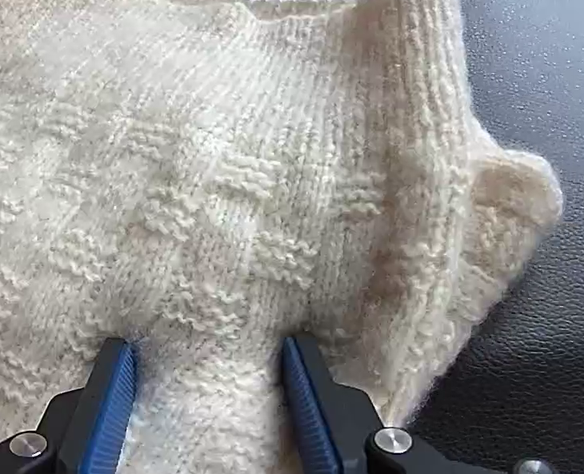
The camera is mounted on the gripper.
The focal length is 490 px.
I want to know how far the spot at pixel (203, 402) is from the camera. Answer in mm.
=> approximately 105 mm
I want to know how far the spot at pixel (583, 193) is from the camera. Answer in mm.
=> approximately 148 mm
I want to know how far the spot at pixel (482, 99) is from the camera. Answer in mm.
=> approximately 170 mm
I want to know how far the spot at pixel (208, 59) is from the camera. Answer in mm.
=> approximately 145 mm
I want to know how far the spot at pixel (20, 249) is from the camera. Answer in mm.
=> approximately 112 mm
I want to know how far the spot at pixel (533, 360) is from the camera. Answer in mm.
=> approximately 127 mm
